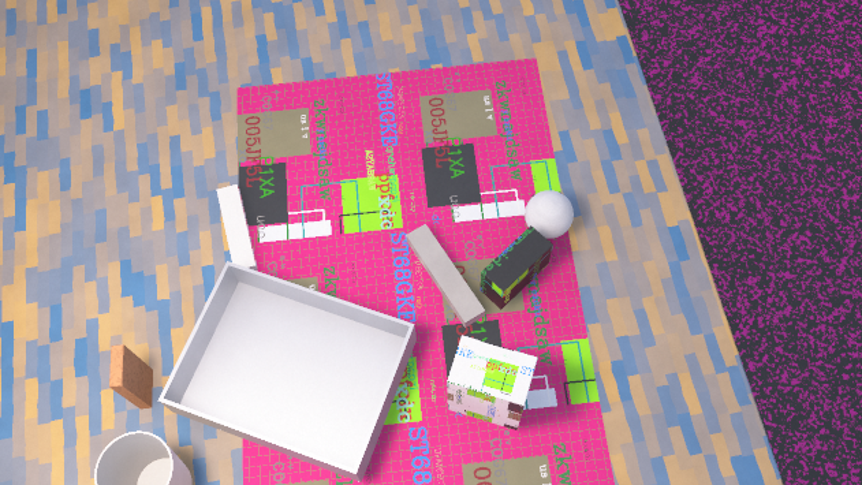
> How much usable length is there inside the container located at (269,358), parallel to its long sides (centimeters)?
21.7
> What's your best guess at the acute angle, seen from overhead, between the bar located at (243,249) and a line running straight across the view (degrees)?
74
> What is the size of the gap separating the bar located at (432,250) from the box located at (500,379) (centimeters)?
4.7
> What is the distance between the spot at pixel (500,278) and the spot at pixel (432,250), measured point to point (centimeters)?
10.1
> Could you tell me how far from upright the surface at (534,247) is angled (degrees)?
89
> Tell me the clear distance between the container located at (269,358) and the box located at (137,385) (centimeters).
2.5
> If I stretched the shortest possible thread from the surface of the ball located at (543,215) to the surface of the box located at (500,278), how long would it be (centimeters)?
0.9
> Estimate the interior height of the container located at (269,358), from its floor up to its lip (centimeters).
4.9
